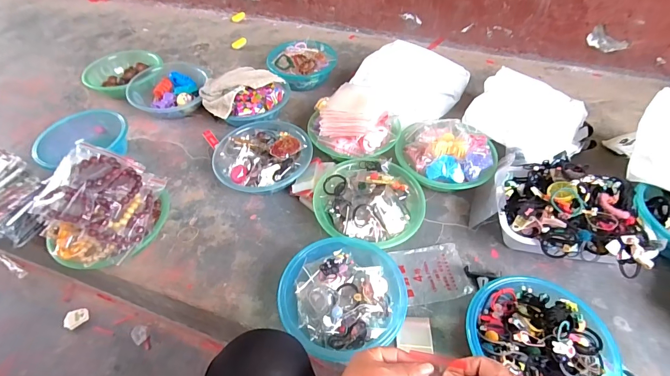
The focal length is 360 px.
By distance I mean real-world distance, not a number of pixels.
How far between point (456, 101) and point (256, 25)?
2.984 feet

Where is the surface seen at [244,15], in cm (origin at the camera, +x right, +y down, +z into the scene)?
(-38.7, -73.9, 152.9)

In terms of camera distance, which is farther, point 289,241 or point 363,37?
point 363,37

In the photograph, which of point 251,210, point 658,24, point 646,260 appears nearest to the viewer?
point 646,260

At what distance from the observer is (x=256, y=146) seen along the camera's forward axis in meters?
0.860

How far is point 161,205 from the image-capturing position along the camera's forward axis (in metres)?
0.778

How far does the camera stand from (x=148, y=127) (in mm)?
1032

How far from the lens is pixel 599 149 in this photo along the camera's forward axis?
0.971 metres

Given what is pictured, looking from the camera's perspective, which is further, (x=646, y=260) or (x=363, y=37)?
(x=363, y=37)

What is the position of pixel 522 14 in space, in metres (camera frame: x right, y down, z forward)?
(0.633, -0.586, 1.206)

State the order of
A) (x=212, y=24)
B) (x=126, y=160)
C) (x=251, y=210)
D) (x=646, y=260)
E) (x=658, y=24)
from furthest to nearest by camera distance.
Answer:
(x=212, y=24), (x=658, y=24), (x=251, y=210), (x=126, y=160), (x=646, y=260)

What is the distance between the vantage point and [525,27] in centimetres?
122.9

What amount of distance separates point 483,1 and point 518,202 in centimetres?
82.5

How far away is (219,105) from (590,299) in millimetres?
960

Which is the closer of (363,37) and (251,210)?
(251,210)

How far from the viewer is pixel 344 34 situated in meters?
1.431

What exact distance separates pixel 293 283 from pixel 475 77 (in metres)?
0.940

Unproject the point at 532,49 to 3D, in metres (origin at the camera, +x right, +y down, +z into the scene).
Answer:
(0.705, -0.495, 1.274)

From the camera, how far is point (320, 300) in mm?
649

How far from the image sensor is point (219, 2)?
1.555 metres

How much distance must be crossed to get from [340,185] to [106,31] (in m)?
1.336

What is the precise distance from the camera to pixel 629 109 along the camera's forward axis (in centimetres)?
110.6

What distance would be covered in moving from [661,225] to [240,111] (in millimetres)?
985
